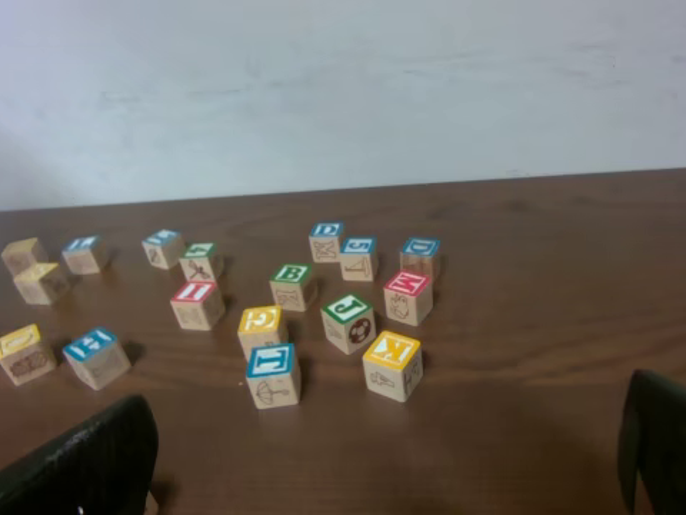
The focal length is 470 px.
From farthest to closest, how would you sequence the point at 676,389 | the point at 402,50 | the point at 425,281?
the point at 402,50 > the point at 425,281 > the point at 676,389

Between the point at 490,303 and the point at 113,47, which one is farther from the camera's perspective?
the point at 113,47

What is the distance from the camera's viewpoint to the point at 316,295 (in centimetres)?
42.6

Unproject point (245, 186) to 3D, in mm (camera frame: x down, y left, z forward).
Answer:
(-99, 135, 656)

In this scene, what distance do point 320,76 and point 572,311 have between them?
15.51 inches

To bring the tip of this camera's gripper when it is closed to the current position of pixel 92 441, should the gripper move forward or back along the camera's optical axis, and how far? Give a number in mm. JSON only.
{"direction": "back", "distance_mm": 18}

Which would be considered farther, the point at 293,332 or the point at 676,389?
the point at 293,332

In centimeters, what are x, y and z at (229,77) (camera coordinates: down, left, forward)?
(-22.2, 13.9, 58.1)

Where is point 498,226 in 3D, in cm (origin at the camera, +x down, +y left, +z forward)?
(-3.3, -16.7, 48.9)

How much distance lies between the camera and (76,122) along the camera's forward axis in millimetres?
643

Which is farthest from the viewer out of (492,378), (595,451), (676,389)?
(492,378)

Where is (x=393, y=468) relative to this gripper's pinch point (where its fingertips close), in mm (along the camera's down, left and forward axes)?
(89, -23, 174)

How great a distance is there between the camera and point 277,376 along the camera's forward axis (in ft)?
1.01

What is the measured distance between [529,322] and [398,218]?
0.731ft

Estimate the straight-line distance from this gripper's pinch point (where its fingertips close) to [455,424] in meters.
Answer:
0.21

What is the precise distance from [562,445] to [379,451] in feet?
0.35

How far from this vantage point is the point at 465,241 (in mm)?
472

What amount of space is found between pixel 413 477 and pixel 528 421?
80 millimetres

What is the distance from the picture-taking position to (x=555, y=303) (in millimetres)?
368

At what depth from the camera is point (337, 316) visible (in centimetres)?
34.8

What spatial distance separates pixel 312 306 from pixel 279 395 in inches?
4.35

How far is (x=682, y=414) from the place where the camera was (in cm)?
7.0

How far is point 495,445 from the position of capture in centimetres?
26.9

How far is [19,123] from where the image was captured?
0.66m

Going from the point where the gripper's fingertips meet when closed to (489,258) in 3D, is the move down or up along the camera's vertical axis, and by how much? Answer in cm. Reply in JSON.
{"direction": "up", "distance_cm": 3.4}

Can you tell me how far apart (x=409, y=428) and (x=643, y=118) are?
486 mm

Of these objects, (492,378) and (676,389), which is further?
(492,378)
